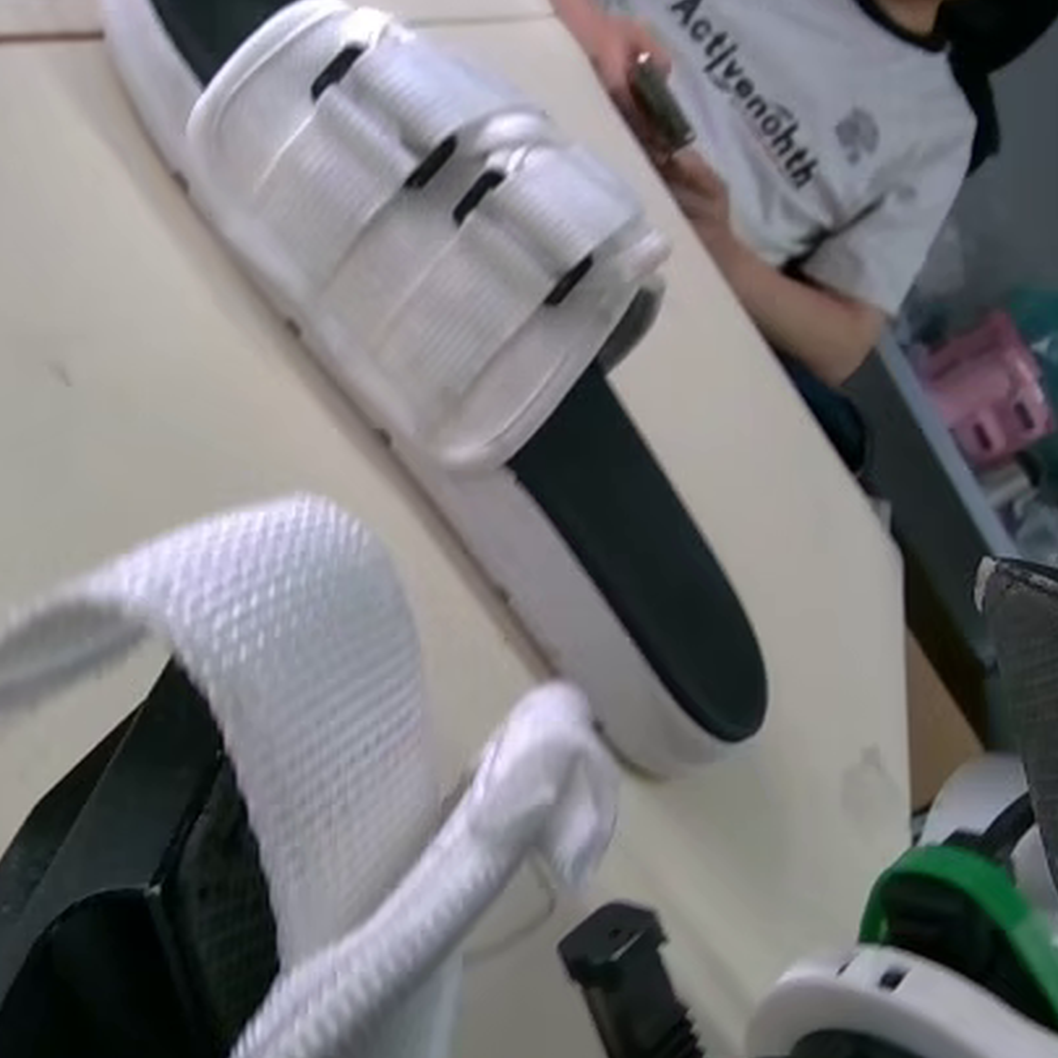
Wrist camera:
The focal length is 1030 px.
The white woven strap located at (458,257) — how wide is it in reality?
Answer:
About 10.4 centimeters
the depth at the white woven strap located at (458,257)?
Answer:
About 23.5 centimeters
